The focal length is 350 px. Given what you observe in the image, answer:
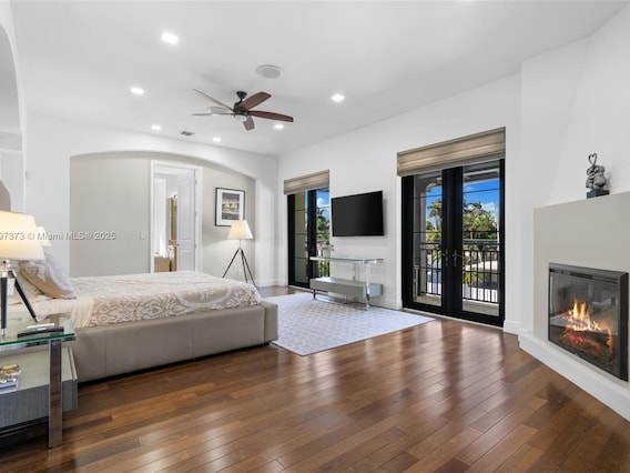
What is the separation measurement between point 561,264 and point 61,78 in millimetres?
5434

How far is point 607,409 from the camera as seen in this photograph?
222cm

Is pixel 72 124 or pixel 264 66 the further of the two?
pixel 72 124

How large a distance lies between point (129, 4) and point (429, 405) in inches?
144

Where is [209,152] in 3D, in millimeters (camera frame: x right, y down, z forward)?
(-2047, -1626, 6959)

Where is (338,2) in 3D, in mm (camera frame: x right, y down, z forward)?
(185, -1786, 2704)

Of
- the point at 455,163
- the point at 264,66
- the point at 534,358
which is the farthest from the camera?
the point at 455,163

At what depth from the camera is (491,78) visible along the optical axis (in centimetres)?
397

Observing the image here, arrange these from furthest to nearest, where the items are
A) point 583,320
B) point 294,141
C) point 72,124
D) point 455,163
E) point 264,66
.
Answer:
point 294,141 > point 72,124 > point 455,163 > point 264,66 > point 583,320

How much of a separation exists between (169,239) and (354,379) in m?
7.02

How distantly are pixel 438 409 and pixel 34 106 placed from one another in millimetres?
6059

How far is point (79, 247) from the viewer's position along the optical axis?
228 inches

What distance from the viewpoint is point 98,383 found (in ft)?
9.04

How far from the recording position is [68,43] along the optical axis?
335 cm

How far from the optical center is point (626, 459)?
172cm

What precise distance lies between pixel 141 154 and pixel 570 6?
20.4 feet

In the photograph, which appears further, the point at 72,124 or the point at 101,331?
the point at 72,124

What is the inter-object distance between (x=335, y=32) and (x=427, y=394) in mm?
3024

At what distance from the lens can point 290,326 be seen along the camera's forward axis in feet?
14.1

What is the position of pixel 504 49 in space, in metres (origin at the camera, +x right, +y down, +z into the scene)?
(1.83, -1.80, 3.35)

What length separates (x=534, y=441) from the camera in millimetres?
1881

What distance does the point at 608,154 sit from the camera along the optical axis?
8.85 ft

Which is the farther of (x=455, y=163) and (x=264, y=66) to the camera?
(x=455, y=163)
